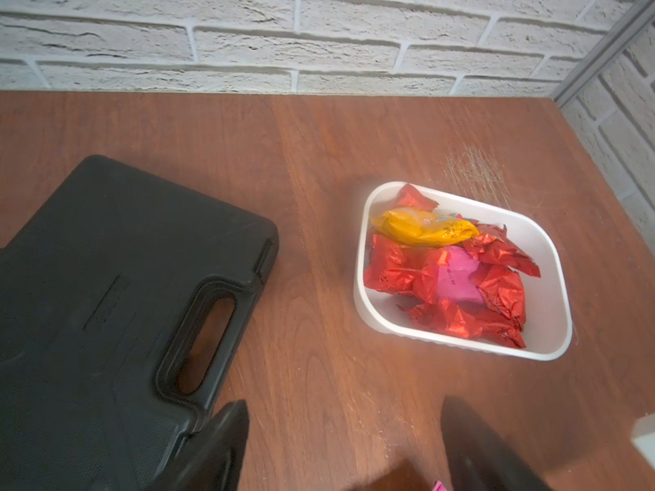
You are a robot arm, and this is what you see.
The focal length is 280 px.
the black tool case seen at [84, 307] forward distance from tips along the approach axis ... 10.7 cm
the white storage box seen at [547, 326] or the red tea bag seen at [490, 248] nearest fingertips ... the red tea bag
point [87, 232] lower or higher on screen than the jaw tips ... higher
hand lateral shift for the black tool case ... left by 19.9 cm
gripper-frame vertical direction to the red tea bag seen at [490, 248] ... down
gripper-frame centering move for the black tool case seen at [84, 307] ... left by 19.9 cm, then down by 4.1 cm
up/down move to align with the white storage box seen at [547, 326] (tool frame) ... down by 12.5 cm
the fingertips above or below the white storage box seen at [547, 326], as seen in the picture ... below
